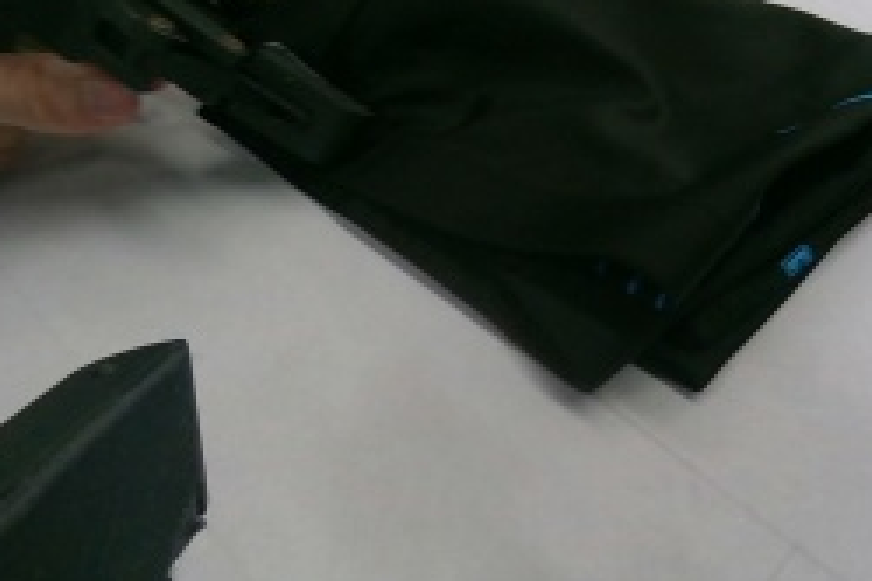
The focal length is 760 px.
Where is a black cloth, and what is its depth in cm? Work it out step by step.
Pixel: (642, 134)
Edges: (265, 26), (828, 250)
Span in pixels = √((828 - 265)² + (250 - 26)²) = 606 px
Real span ≈ 19.2 cm
Distance from the camera = focal length × real span / span in pixels = 760 × 19.2 / 606 = 24.1 cm
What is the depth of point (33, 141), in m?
0.28
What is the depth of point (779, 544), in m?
0.17
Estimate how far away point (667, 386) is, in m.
0.20
